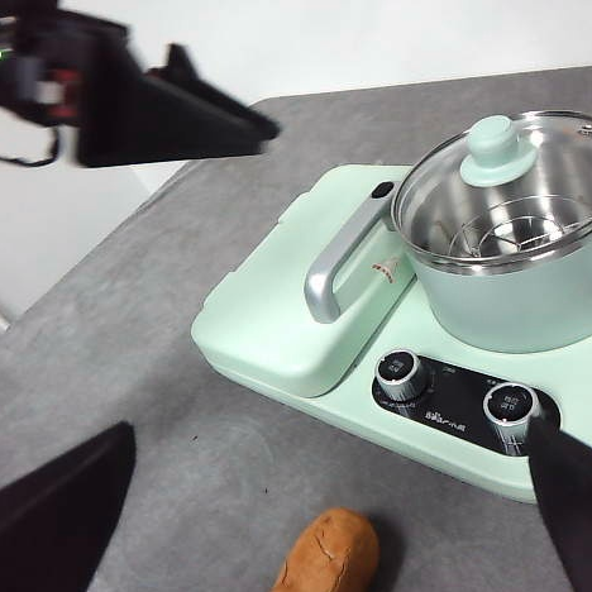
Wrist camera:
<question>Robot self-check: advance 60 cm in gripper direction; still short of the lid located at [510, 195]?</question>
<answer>No.</answer>
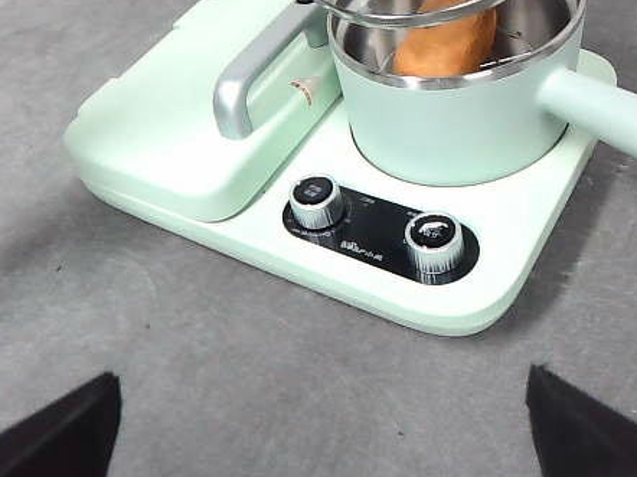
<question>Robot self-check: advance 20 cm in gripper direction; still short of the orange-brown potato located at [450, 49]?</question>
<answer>Yes.</answer>
